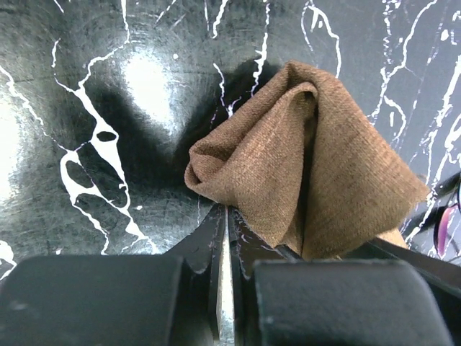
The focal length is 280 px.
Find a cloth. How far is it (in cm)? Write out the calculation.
Location: (312, 176)
Endpoints: (240, 107), (360, 244)
Apparent size = sqrt((360 - 240)^2 + (244 - 107)^2) = 182 px
Actual size ≈ 8.5 cm
Distance = focal length * actual size / apparent size = 280 * 8.5 / 182 = 13.1 cm
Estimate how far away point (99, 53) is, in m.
0.103
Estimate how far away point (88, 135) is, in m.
0.112
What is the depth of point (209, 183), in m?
0.121
